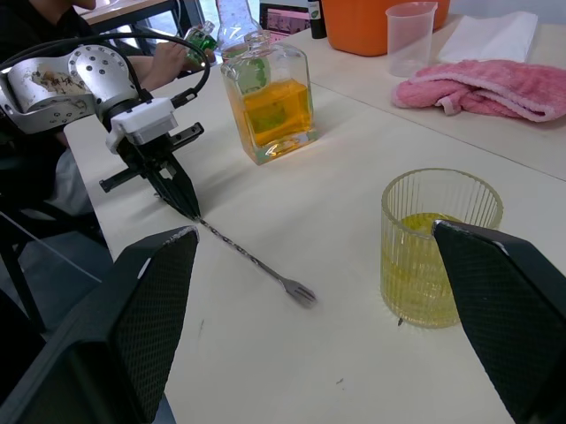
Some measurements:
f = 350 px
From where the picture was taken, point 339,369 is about 23.8 cm away.
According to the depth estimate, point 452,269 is 9.4 cm from the camera.
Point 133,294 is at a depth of 6.3 cm.
